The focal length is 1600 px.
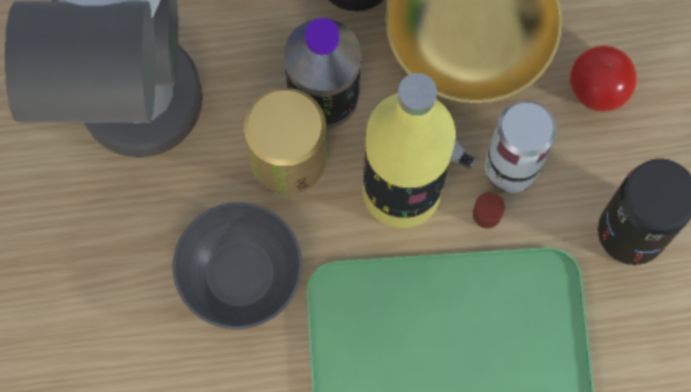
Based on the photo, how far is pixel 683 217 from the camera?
138.5cm

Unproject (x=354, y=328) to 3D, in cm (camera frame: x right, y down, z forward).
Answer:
(0.9, 12.4, 150.6)

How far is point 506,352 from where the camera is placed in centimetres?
150.2

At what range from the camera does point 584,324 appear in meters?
1.505

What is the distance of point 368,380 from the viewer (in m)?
1.494

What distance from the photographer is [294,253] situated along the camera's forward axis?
4.913ft

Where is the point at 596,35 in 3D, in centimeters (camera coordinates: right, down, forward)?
(25.0, -16.0, 158.5)

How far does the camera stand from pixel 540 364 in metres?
1.499

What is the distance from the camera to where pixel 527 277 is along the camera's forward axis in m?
1.520

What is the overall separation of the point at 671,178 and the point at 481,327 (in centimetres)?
23.8

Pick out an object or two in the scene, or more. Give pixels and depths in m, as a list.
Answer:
- can [286,141]: 1.441 m

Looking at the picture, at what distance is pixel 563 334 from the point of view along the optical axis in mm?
1506
